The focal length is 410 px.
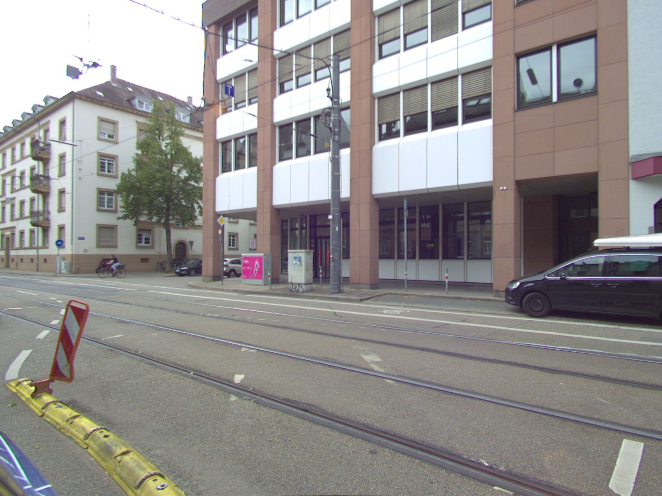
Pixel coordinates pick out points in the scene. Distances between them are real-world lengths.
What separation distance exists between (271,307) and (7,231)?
167 ft

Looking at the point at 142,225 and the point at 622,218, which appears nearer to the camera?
the point at 622,218

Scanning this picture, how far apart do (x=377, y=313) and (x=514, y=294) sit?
11.9 ft

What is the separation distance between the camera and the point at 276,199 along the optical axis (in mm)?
20500

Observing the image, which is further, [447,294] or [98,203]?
[98,203]

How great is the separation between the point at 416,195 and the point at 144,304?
34.2 ft

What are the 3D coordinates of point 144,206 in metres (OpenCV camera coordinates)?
(-15.40, -3.30, 34.26)

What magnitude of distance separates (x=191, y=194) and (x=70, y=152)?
37.7ft

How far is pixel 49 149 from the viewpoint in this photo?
1577 inches

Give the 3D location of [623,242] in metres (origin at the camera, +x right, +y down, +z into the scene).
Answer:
(6.78, -0.13, 9.46)

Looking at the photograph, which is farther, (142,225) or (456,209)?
(142,225)

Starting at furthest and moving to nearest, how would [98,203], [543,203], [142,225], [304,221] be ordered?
[142,225]
[98,203]
[304,221]
[543,203]

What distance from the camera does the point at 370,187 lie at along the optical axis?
16832mm

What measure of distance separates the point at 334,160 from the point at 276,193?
5.54 m

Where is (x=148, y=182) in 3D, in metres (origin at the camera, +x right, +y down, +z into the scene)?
(-15.08, -5.23, 34.32)

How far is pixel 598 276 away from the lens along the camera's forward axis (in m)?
9.63

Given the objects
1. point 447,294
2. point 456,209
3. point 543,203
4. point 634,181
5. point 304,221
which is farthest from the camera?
point 304,221

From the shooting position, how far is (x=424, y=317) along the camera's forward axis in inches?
403

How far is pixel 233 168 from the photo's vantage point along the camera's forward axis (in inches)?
912

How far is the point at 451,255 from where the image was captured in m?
18.7

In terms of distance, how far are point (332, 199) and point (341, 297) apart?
368 centimetres

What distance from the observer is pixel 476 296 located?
546 inches

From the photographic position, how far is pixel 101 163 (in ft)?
125
